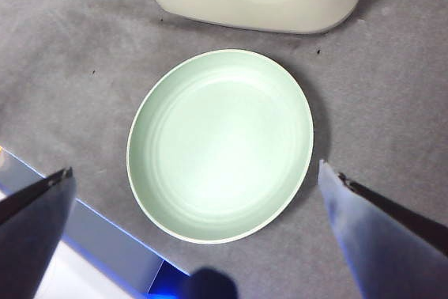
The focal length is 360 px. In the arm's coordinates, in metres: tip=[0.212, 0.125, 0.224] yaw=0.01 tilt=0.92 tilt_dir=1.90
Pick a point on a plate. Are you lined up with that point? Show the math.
Plate: at (220, 147)
Going straight down, the gripper lands at: (294, 247)
Offset right in the picture ~ -0.064 m
Offset up in the picture ~ 0.100 m
Picture right, in the arm's axes = (cos(yaw), sin(yaw)) = (cos(0.01), sin(0.01)) = (1.000, 0.010)
Picture up, in the arm's axes = (-sin(yaw), cos(yaw)) = (-0.010, 1.000)
Move = offset right * picture right + offset up * picture up = -0.064 * (1.000, 0.010) + 0.100 * (-0.010, 1.000) = (-0.065, 0.099) m
New position = tip + move = (0.212, 0.125) + (-0.065, 0.099) = (0.147, 0.224) m
Distance to move = sqrt((-0.065)**2 + 0.099**2) = 0.118 m
Lined up (within 0.02 m)? 0.118 >= 0.02, so no
